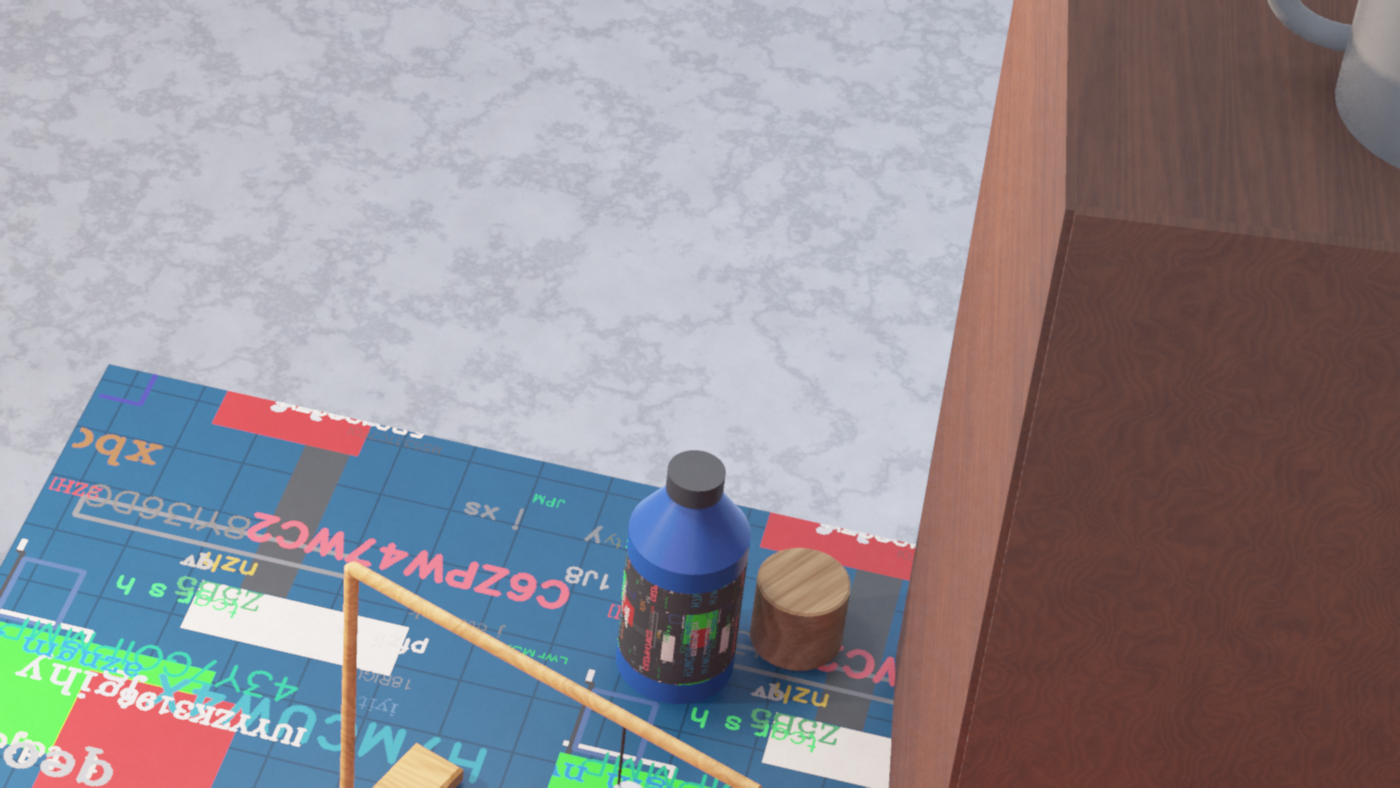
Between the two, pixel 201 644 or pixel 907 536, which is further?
pixel 907 536

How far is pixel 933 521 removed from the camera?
68.11 inches

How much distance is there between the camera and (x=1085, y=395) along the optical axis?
4.208ft

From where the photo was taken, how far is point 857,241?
11.491ft

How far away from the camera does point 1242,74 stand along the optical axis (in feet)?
4.24

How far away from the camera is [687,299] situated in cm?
341.8

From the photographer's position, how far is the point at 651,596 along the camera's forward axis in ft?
5.97

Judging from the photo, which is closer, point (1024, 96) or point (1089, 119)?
point (1089, 119)

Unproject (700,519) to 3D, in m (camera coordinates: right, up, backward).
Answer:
(0.000, -0.064, -1.795)

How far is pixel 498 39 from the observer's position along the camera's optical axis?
3.69m

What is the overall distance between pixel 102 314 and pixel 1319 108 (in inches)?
86.62

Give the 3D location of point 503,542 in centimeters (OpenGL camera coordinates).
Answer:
(-10.9, -8.2, -194.3)

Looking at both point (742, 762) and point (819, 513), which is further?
point (819, 513)

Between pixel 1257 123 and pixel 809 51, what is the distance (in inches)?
97.03

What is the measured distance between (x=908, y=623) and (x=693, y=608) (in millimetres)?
113

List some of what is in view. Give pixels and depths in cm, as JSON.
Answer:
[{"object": "cylinder", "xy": [799, 609], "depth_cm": 186.3}]

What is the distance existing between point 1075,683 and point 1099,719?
0.02 m

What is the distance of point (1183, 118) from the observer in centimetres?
127.0
